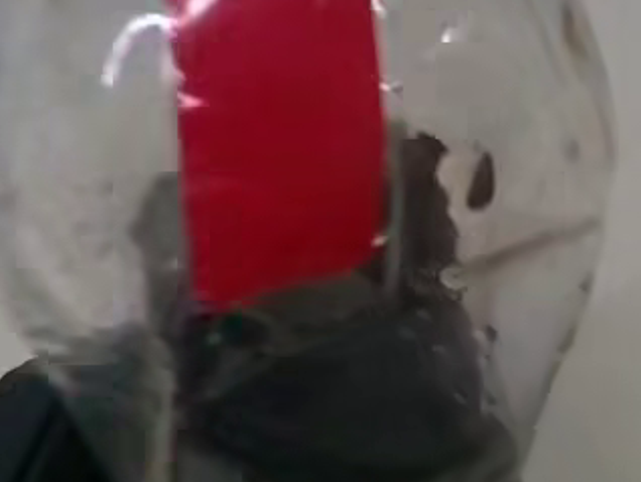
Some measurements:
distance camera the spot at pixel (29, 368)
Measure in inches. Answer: Around 3.1 in.
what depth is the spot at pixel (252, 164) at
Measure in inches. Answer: Around 2.5 in.
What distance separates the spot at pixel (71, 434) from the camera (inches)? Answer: Around 2.9 in.
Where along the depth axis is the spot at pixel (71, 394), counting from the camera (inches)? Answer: Around 3.0 in.
